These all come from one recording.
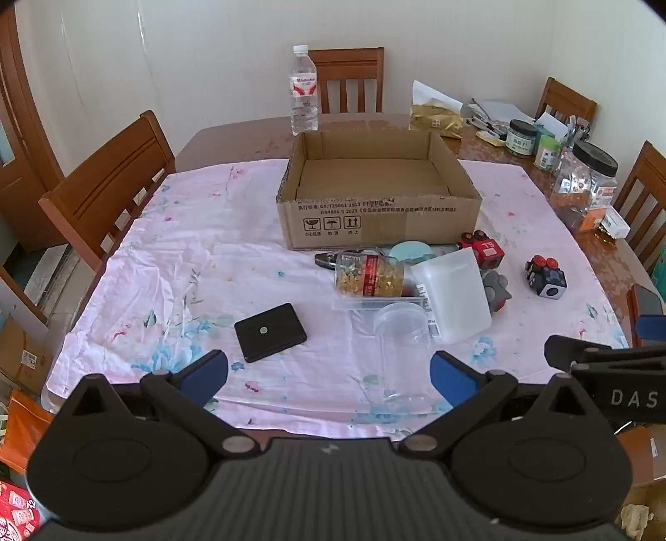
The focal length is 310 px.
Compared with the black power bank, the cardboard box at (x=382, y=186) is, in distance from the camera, farther.
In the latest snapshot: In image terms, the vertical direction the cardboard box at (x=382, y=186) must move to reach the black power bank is down.
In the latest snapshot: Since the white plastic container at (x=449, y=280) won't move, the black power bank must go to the right in the image to meet it.
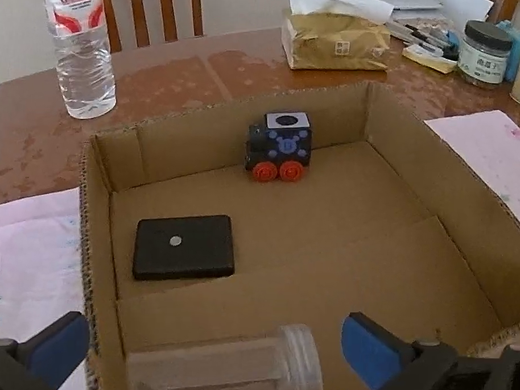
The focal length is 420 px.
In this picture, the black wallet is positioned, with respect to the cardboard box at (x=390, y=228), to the left.
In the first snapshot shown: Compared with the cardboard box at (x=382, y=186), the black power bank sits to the left in the photo.
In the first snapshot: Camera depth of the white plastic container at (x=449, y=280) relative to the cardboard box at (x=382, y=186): closer.
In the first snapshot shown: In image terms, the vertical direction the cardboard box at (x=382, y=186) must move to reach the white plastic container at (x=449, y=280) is down.
